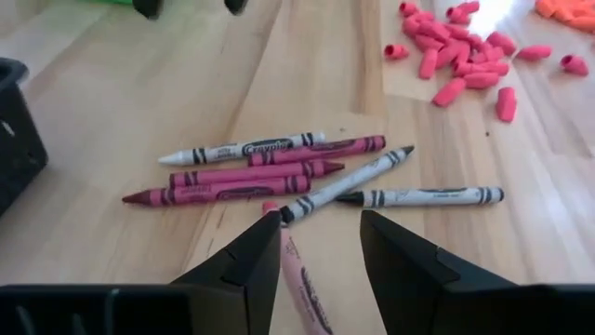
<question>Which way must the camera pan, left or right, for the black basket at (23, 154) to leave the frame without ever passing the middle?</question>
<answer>Right.</answer>
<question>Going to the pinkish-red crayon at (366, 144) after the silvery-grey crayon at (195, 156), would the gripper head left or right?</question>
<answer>Right.</answer>
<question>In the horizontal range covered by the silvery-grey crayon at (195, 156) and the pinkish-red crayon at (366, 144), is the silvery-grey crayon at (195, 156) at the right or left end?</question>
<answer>Left.</answer>
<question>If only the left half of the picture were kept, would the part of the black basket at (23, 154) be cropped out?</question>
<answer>No.</answer>
